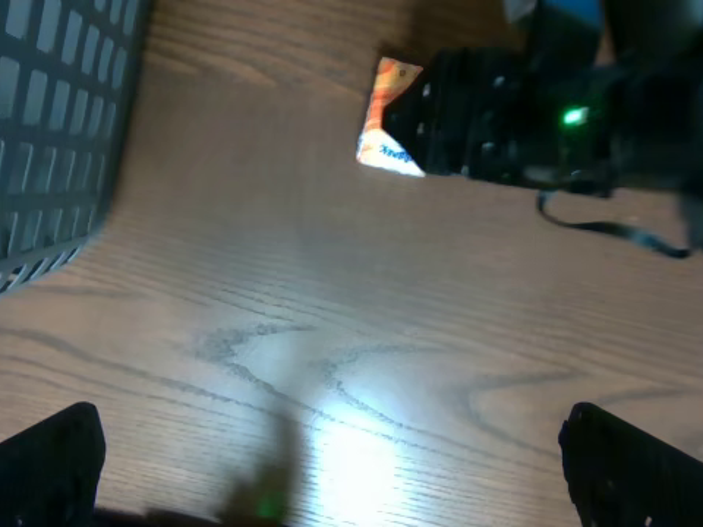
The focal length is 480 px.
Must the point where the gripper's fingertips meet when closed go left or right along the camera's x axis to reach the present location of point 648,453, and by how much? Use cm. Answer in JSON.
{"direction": "right", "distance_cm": 5.1}

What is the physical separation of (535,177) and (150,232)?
0.291m

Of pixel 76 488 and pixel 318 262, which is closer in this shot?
pixel 76 488

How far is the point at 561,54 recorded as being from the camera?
23.5 centimetres

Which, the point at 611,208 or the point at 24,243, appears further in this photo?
the point at 611,208

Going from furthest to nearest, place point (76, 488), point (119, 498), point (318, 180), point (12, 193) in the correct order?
point (119, 498)
point (318, 180)
point (12, 193)
point (76, 488)

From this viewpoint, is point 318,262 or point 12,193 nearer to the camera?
point 12,193

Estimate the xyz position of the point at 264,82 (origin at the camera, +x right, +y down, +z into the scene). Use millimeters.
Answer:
(-68, -140, 365)

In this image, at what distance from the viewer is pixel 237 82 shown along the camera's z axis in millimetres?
365

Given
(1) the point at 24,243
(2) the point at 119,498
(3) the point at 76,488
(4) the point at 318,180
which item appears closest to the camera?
(3) the point at 76,488

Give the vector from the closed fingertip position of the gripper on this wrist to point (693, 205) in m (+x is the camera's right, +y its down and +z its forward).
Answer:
(0.121, -0.053, 0.070)

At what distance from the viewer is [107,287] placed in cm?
38.7

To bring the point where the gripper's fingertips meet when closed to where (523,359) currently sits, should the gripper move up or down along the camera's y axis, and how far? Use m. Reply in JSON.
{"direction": "down", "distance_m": 0.045}

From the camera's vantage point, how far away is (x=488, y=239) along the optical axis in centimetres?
38.2

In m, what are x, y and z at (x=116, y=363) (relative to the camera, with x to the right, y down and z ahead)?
(-0.201, 0.086, 0.395)

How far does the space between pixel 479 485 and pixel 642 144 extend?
0.321 metres

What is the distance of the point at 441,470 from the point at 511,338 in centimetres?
12.8

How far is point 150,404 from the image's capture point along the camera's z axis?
1.313ft

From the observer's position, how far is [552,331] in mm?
392

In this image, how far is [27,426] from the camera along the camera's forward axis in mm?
403

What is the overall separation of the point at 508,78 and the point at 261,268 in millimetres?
231

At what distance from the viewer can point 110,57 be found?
0.972 ft

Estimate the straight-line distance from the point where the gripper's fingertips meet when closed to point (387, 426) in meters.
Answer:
0.327

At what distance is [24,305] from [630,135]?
44.5 centimetres

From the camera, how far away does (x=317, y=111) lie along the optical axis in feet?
1.208

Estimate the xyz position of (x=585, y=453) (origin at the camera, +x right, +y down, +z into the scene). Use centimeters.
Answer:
(4.1, 3.4, 8.6)

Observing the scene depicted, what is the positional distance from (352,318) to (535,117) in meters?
0.215
